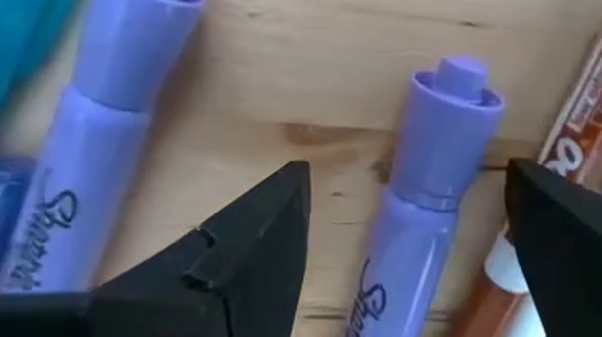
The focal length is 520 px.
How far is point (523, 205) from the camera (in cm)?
9.5
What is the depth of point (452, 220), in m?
0.110
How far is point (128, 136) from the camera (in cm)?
9.8
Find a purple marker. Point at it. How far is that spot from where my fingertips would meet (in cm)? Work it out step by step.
Where the fingertips would meet: pixel (413, 182), depth ≈ 10.9 cm
Purple marker: pixel (434, 163), depth ≈ 10.3 cm
Forward = object depth - fingertip depth = 10.3 - 10.9 = -0.6 cm
Right of the fingertips ≈ 0.4 cm
Down from the fingertips ≈ -0.5 cm
Straight-line distance = √(forward² + right² + down²) = √((-0.6)² + 0.4² + (-0.5)²) = 0.9 cm
